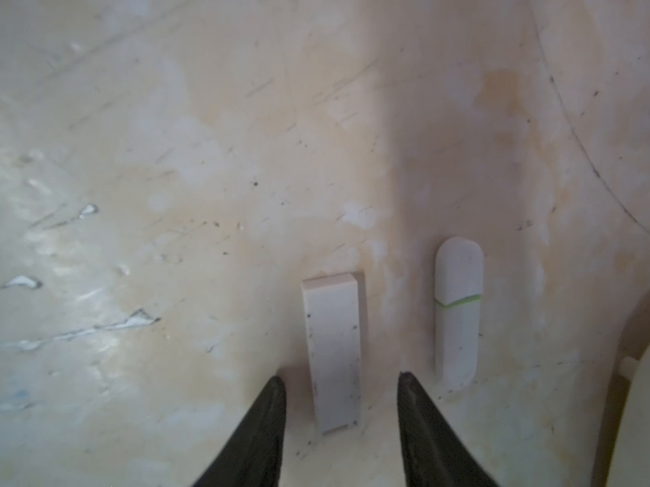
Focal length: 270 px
Making a two-panel strip of the white drive at (333,333) and the banded drive at (458,311) arranged as they are in the photo, which panel goes on the right, the white drive at (333,333) or the banded drive at (458,311)?
the banded drive
A gripper heading camera-left to come level with the banded drive at (458,311) halts here. Which error is this, overshot or stopped short?
overshot
